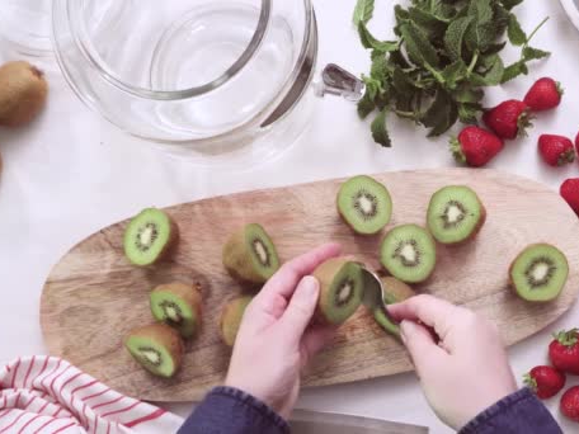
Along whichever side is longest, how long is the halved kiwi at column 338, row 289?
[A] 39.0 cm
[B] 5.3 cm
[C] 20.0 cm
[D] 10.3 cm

[B]

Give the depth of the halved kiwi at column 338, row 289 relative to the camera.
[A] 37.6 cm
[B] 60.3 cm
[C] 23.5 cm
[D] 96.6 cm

[D]

